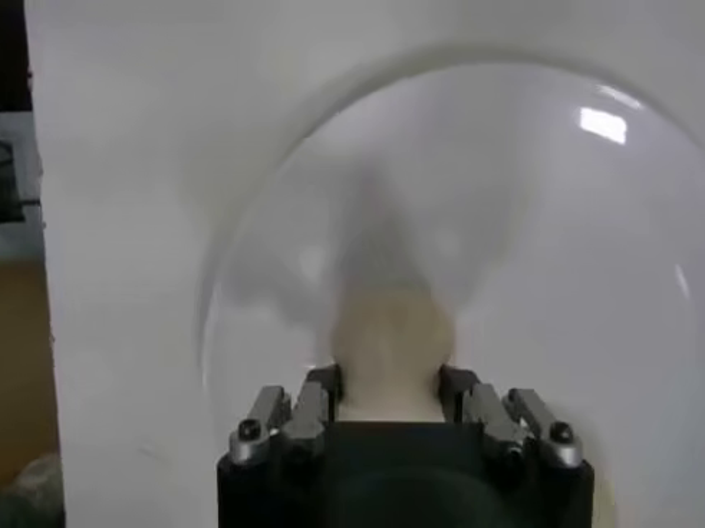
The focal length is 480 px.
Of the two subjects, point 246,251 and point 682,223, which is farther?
point 682,223

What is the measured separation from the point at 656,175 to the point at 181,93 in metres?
0.27

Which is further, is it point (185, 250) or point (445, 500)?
point (185, 250)

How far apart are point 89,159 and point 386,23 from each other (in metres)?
0.18

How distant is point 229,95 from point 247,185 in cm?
5.1

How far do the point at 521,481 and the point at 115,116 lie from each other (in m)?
0.26

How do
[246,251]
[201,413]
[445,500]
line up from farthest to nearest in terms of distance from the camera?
[201,413] → [246,251] → [445,500]

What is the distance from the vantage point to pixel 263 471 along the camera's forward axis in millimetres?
141

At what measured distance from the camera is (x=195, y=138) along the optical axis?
0.26 meters

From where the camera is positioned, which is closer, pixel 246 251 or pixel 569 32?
pixel 246 251

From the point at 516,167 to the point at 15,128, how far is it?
0.78 m

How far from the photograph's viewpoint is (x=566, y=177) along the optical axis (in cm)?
26.3

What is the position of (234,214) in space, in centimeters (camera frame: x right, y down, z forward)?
(-6.4, -2.7, 26.3)

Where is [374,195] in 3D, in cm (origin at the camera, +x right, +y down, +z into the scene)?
(1.2, -3.6, 25.4)

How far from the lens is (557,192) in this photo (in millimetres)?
264

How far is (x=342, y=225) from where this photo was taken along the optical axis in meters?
0.25

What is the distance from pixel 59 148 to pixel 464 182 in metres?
0.22

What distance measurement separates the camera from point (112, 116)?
0.26 metres

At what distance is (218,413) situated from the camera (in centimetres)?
23.8

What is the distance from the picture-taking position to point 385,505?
12.5cm

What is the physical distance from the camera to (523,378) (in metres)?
0.27

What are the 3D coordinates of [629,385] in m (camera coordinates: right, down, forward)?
(0.161, 0.071, 0.270)

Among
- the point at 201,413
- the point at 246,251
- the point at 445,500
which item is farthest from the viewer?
the point at 201,413
